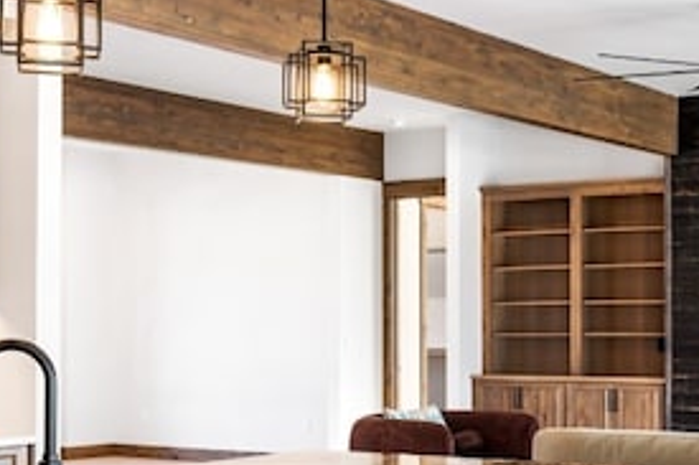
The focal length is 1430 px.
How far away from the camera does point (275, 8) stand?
20.3ft

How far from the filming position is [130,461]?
12496 mm

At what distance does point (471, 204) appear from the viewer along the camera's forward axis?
10911 mm

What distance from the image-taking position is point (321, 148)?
11395mm

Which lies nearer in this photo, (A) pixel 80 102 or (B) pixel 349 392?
(A) pixel 80 102

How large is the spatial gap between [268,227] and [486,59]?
4763 millimetres

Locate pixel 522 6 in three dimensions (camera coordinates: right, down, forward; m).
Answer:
(0.86, -1.12, 7.13)

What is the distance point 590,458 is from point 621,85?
407 cm

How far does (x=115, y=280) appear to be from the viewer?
13.1 meters

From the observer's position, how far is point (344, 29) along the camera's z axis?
21.7 feet

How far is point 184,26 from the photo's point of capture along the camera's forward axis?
5646mm

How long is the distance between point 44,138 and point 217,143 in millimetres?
4541

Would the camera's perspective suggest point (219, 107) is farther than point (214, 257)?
No

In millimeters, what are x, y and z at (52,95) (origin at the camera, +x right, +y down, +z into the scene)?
(-1216, -560, 6053)

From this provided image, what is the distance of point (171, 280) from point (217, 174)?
1.05m

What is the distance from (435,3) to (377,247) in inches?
204

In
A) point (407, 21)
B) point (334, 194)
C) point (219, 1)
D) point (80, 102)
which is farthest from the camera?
point (334, 194)

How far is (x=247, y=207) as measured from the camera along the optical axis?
40.7ft

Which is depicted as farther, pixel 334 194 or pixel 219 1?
pixel 334 194

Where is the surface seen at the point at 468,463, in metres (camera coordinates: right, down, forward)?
(0.33, 0.65, 3.96)

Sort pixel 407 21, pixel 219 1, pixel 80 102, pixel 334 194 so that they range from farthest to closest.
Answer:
1. pixel 334 194
2. pixel 80 102
3. pixel 407 21
4. pixel 219 1

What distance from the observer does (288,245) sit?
12.1 metres

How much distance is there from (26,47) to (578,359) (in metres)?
7.75
